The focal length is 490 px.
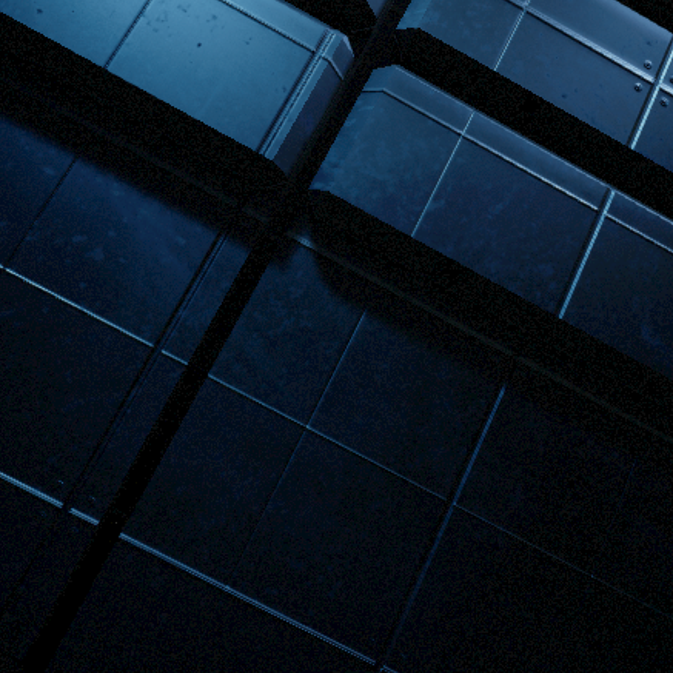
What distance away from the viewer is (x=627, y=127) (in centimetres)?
240

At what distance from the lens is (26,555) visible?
202 cm

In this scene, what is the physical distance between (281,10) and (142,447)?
2062 millimetres

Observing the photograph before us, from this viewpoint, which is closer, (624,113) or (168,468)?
(168,468)

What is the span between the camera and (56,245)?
6.87 ft

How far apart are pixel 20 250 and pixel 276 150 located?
121cm

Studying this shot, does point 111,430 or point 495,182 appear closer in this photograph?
point 111,430

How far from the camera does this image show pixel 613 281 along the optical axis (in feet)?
7.66

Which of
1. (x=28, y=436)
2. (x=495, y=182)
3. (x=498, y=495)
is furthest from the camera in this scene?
(x=498, y=495)

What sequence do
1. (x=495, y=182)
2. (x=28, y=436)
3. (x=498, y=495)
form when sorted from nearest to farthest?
(x=28, y=436)
(x=495, y=182)
(x=498, y=495)

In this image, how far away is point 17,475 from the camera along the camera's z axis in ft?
6.65

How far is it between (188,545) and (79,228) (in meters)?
1.47

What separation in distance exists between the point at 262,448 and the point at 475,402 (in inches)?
40.0

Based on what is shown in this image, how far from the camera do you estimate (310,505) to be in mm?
2244

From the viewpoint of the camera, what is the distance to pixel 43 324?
2.07m

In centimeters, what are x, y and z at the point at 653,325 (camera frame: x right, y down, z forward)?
(144, -6, 236)

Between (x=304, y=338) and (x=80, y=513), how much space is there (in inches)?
47.3

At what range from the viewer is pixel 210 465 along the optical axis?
7.13 feet

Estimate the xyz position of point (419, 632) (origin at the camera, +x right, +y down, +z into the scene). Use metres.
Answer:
(0.35, 1.29, 2.31)

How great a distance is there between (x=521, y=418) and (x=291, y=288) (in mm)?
1253

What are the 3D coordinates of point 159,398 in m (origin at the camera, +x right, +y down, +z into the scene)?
(-0.78, 0.27, 2.15)

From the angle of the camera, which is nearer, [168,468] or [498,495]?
[168,468]

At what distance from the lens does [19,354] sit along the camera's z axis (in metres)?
2.05
